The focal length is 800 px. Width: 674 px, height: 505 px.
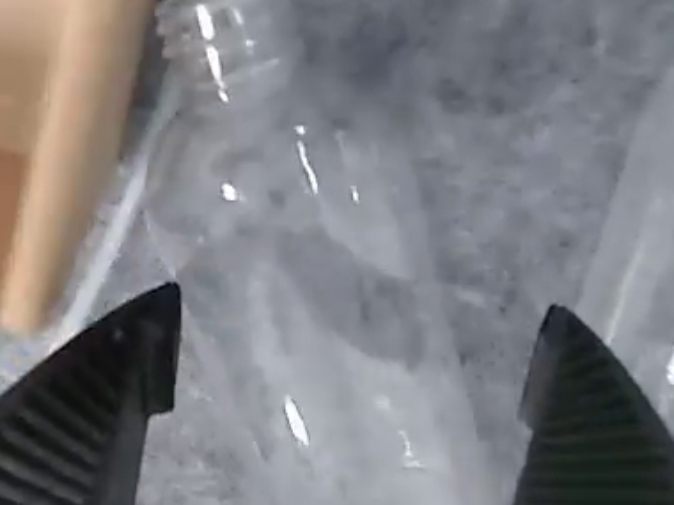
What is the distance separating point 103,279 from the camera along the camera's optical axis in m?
0.156

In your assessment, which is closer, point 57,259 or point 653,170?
point 57,259

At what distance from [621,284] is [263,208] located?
0.072 meters

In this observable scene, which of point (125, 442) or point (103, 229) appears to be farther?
point (103, 229)

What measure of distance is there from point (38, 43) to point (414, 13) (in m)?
0.066

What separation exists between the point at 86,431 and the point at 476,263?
3.42 inches

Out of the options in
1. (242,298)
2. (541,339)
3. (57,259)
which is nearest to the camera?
(57,259)

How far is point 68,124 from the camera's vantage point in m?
0.086

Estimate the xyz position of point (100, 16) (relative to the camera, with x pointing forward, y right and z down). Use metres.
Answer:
(0.081, -0.025, -0.025)

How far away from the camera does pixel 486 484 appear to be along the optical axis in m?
0.184

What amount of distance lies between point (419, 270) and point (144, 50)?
0.220ft

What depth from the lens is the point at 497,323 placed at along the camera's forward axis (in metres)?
0.166

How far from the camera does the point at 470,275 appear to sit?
16.1 cm

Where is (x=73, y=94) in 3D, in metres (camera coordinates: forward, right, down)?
(0.084, -0.029, -0.017)

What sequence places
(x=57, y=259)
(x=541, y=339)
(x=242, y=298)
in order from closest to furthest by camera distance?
(x=57, y=259) → (x=541, y=339) → (x=242, y=298)

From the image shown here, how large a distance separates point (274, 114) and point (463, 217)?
0.042 m

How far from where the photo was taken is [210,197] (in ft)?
0.485

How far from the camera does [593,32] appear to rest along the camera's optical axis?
139 millimetres

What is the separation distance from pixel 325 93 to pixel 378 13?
0.65 inches

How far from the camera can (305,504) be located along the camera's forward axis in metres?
0.184

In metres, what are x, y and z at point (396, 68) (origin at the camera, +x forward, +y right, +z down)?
(0.140, 0.011, -0.032)

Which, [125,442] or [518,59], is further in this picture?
[518,59]

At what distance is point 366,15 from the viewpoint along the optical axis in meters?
0.136
